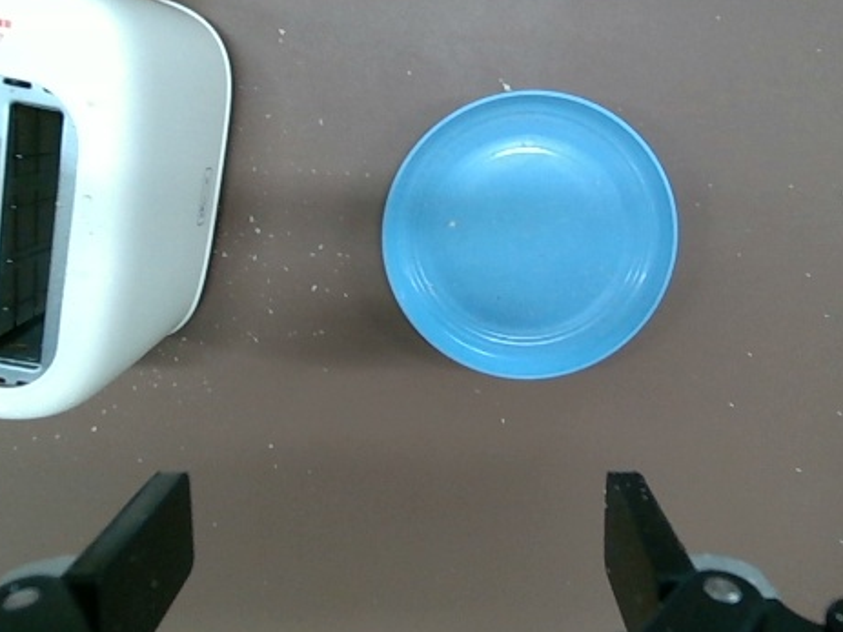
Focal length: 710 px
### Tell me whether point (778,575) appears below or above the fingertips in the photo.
Point (778,575) appears below the fingertips in the photo.

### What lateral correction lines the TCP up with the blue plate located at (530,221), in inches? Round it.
That's 3in to the right.

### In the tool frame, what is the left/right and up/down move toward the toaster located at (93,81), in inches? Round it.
Move the gripper 6in to the left and 4in up.

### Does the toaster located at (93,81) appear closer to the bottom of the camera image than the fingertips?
No.

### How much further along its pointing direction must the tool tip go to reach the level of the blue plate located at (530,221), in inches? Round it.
Roughly 13in.

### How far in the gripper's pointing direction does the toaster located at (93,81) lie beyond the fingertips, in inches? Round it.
6in.

